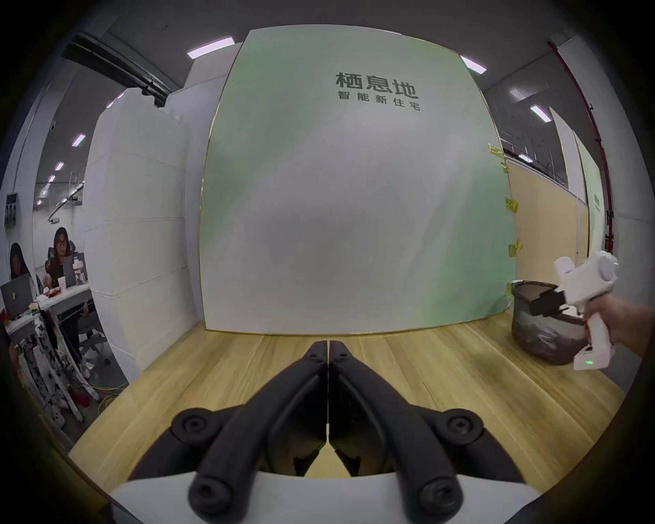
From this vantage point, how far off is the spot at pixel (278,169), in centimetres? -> 49.6 centimetres
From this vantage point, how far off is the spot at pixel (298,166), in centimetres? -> 49.8 centimetres
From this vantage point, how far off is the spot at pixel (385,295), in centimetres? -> 53.1 centimetres
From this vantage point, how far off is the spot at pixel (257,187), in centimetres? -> 49.6 centimetres
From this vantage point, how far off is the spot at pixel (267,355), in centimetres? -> 43.2 centimetres
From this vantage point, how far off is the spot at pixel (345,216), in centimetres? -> 51.3 centimetres
